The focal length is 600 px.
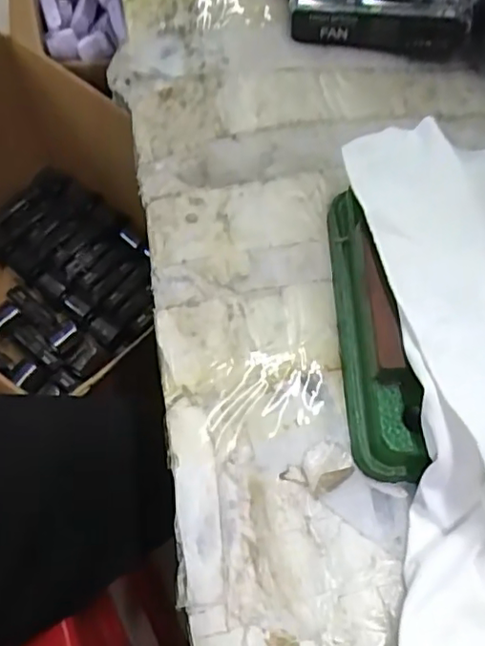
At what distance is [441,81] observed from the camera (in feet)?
1.20

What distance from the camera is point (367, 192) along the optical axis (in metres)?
0.28

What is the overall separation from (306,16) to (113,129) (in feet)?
2.59

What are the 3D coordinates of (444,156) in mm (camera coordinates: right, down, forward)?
(95, -78, 283)

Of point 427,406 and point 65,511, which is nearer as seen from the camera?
point 427,406

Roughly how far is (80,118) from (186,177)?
867mm

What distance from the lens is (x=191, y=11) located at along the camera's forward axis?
0.38 m

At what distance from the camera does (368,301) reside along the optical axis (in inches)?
10.49

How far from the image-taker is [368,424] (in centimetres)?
25.9

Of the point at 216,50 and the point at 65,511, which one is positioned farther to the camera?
the point at 65,511

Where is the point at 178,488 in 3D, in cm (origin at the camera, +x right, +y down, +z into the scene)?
(-2.9, 7.4, 26.3)

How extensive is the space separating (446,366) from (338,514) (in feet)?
0.26

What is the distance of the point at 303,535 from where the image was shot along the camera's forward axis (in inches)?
9.75

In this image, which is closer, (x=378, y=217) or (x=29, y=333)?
(x=378, y=217)

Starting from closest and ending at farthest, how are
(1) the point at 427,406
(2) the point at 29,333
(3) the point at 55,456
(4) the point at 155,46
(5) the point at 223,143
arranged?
(1) the point at 427,406
(5) the point at 223,143
(4) the point at 155,46
(3) the point at 55,456
(2) the point at 29,333

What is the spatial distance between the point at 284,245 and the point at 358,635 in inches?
7.41

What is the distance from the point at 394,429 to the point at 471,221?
98 millimetres

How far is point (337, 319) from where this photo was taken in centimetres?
29.5

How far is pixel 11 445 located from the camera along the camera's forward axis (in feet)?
1.73

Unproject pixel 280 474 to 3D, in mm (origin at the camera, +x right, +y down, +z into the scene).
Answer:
(17, 67, 260)

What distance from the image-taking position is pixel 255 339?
289mm

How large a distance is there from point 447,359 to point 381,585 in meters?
0.10

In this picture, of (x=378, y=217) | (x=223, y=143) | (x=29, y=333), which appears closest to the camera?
(x=378, y=217)
